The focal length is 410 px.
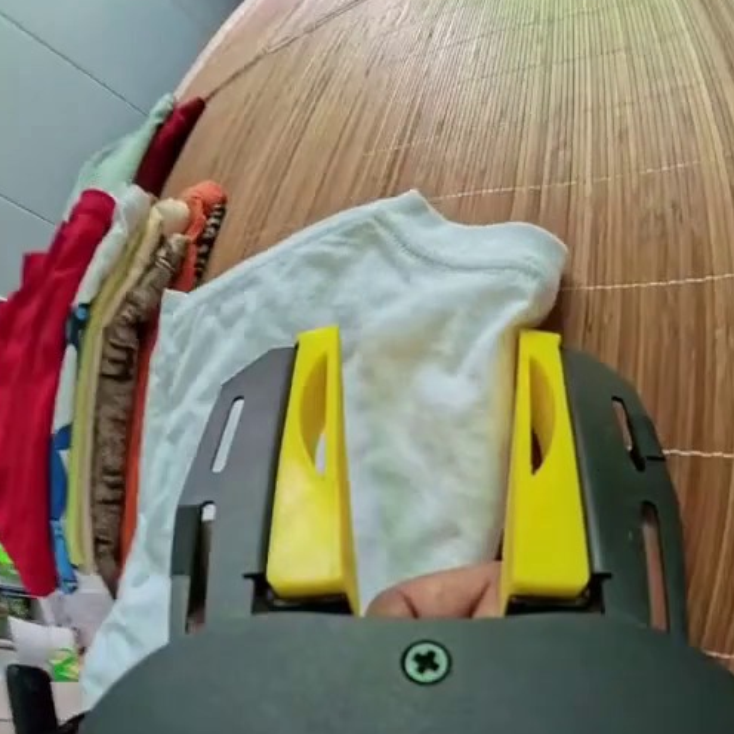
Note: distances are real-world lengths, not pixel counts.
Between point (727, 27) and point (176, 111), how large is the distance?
0.788 meters

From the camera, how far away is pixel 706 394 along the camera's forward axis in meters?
0.107

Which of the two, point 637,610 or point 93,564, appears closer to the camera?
point 637,610

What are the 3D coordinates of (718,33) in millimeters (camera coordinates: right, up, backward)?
(190, 191, -127)

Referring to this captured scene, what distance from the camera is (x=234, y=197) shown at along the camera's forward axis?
15.89 inches

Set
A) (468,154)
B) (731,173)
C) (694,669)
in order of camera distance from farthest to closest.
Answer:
(468,154) → (731,173) → (694,669)

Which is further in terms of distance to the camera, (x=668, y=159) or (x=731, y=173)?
(x=668, y=159)

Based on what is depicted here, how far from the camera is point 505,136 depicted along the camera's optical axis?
20.1 cm

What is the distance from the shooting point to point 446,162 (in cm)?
22.3

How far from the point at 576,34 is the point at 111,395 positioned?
44.9 centimetres

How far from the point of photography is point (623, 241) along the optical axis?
0.470 ft

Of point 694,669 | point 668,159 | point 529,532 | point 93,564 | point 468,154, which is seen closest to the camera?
point 694,669

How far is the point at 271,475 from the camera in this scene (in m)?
0.079

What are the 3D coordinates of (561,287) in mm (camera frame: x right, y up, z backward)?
(80, 33, -157)

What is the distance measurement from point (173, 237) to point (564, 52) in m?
0.361

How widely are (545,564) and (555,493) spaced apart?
0.014 meters

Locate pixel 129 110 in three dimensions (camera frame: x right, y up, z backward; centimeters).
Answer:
(-94.0, 93.7, -126.4)

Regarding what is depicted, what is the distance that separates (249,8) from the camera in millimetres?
845

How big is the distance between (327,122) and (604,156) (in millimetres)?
255

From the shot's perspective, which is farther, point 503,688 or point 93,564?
point 93,564

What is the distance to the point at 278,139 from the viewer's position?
15.00 inches

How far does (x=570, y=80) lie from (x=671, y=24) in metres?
0.081

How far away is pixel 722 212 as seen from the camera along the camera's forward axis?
115 millimetres
